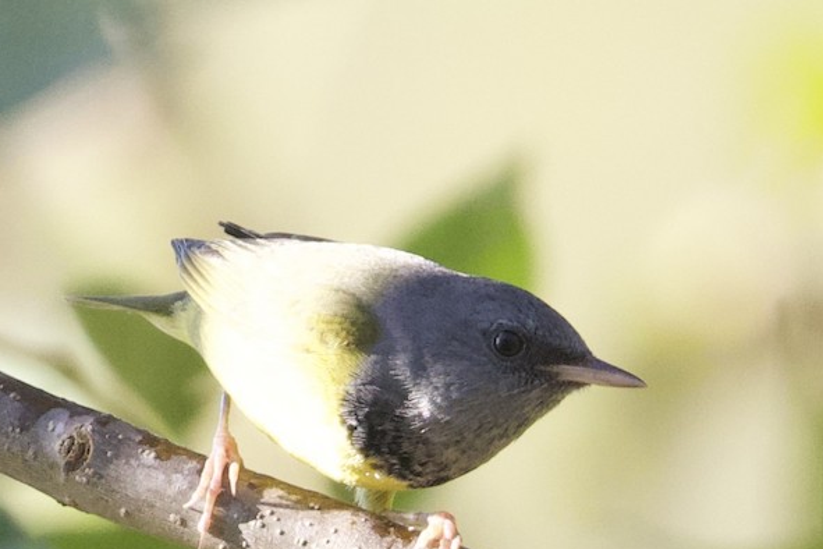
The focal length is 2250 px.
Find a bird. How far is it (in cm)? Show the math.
Position in the image: (362, 367)
Edges: (77, 301), (638, 386)
Apparent size = √((638 - 77)² + (386 - 301)²) = 567 px
Real size ≈ 10.5 cm
Depth = focal length · real size / apparent size = 2250 · 10.5 / 567 = 41.7 cm
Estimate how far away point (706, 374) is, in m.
0.46
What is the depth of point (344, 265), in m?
0.43
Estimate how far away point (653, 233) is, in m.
0.48
